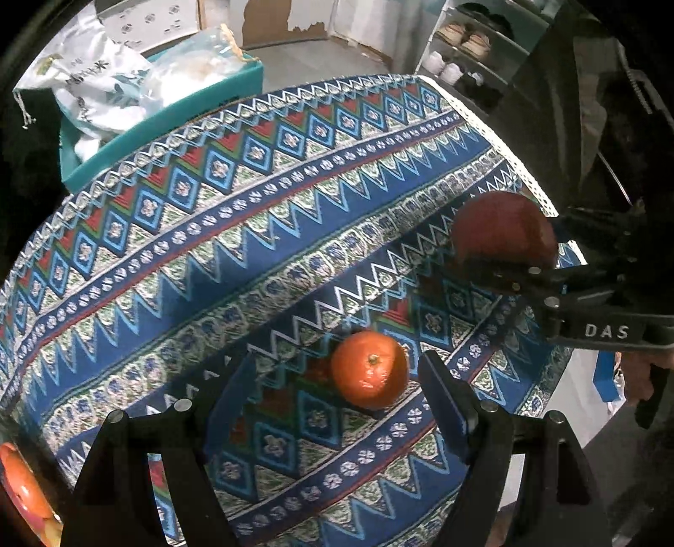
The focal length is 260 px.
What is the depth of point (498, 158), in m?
0.253
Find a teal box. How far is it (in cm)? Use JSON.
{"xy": [160, 122], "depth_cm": 24.0}
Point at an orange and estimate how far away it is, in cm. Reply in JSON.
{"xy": [370, 369], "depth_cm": 12.8}
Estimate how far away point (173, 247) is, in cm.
16.9
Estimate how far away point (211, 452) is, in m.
0.062
